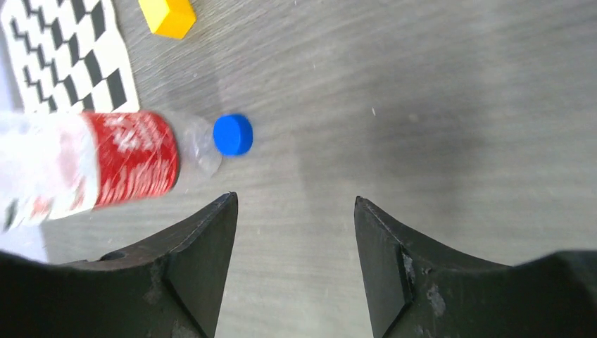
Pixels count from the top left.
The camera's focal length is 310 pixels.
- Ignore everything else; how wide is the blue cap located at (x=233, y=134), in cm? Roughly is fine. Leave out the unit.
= 3
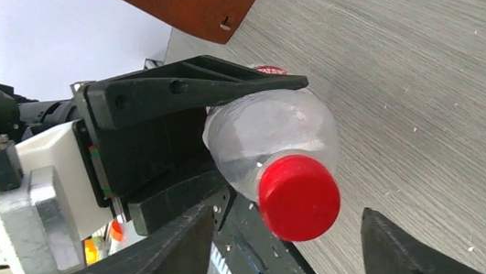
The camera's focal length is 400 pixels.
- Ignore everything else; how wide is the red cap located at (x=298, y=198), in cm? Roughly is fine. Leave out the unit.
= 3
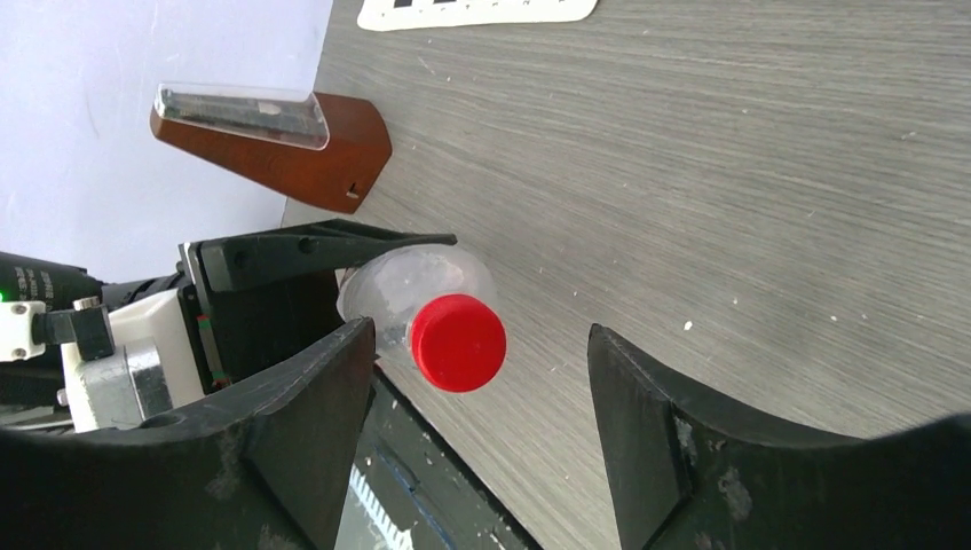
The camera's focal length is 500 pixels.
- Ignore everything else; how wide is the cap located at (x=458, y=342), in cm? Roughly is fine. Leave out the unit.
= 3
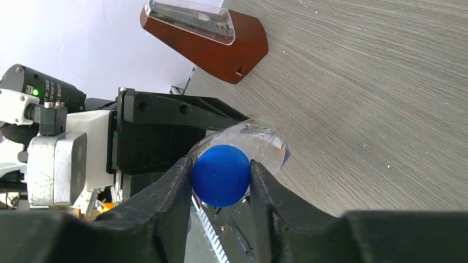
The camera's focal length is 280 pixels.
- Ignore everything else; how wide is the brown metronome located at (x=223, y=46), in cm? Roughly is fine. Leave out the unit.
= 10
